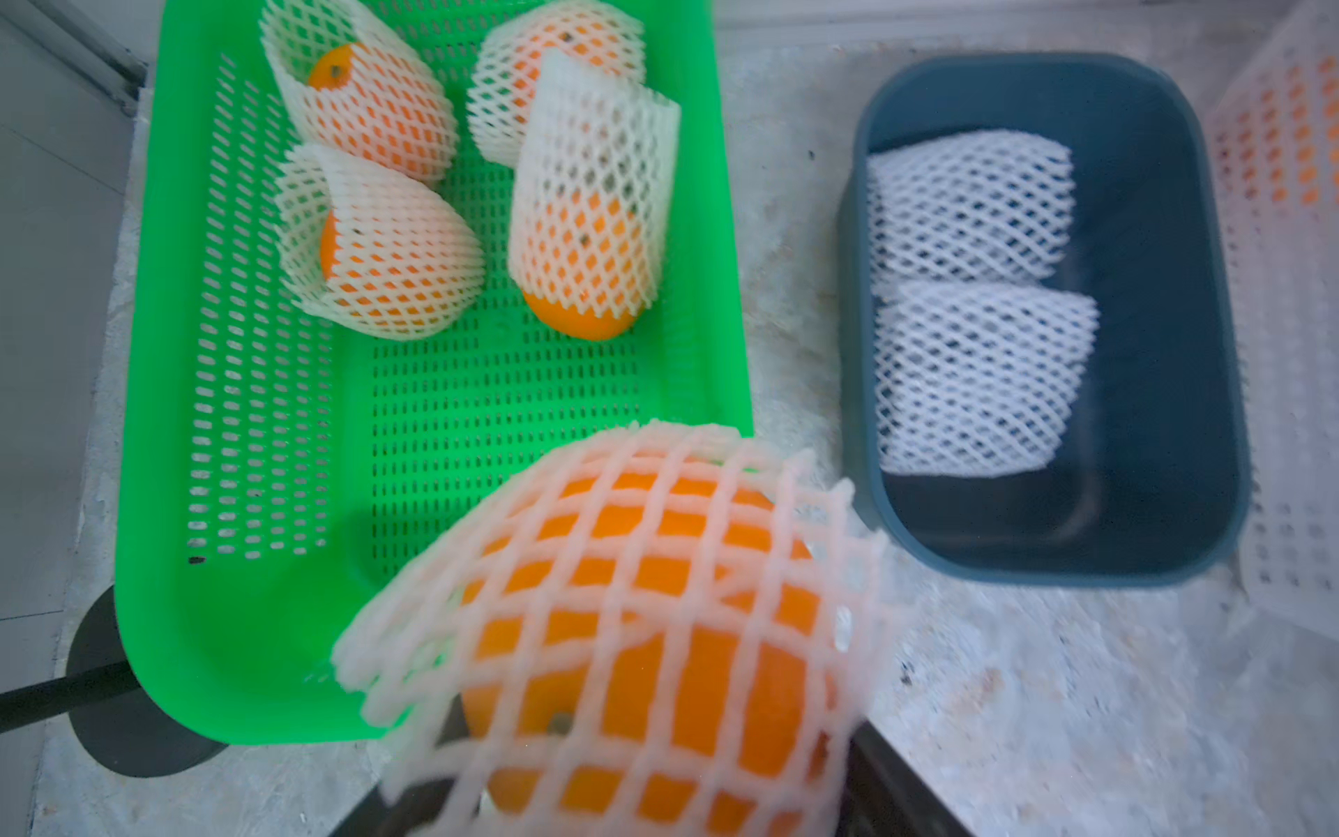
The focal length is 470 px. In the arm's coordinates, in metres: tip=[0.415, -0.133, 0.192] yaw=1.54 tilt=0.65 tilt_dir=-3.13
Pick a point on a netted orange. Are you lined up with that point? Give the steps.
Netted orange: at (652, 616)
Going straight down, the gripper lands at: (655, 698)
Offset right in the picture ≈ 0.000 m
Offset up in the picture ≈ 0.020 m
Picture right, in the arm's axes = (cos(yaw), sin(yaw)) = (cos(1.54), sin(1.54)) = (0.031, 1.000)
Picture up, in the arm's axes = (-sin(yaw), cos(yaw)) = (-1.000, 0.031)
Move = offset right × picture right + offset up × picture up = 0.000 × (0.031, 1.000) + 0.020 × (-1.000, 0.031) = (-0.020, 0.001) m
New position = tip + move = (0.415, -0.133) + (-0.020, 0.001) = (0.395, -0.132) m
Length of the move = √((-0.020)² + 0.001²) = 0.02002 m
Lined up (within 0.02 m)? 0.02002 ≥ 0.02, so no
